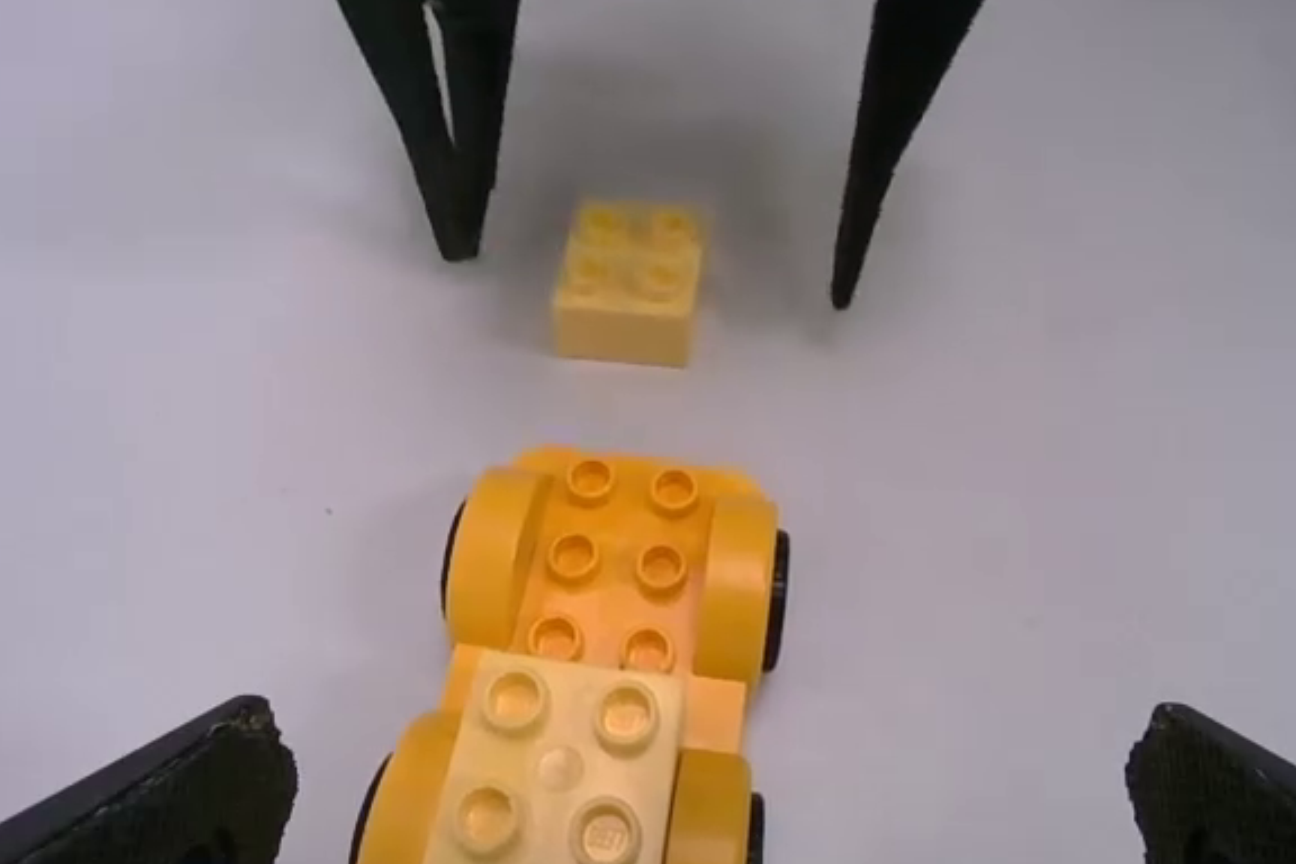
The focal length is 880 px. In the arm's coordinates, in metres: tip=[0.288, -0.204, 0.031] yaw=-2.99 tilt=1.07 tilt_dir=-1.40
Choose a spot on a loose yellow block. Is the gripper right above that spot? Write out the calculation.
Loose yellow block: pixel (628, 284)
Where the gripper would land: (717, 826)
Offset right in the image ≈ -0.019 m
Offset up in the image ≈ 0.117 m
Image right, in the arm's axes = (cos(yaw), sin(yaw)) = (cos(-2.99), sin(-2.99)) = (-0.989, -0.151)
Image up, in the arm's axes = (-sin(yaw), cos(yaw)) = (0.151, -0.989)
Move = offset right * image right + offset up * image up = -0.019 * (-0.989, -0.151) + 0.117 * (0.151, -0.989) = (0.036, -0.113) m
New position = tip + move = (0.288, -0.204) + (0.036, -0.113) = (0.324, -0.317) m
Distance to move = sqrt(0.036^2 + (-0.113)^2) = 0.119 m
Lined up (within 0.02 m)? 0.119 >= 0.02, so no
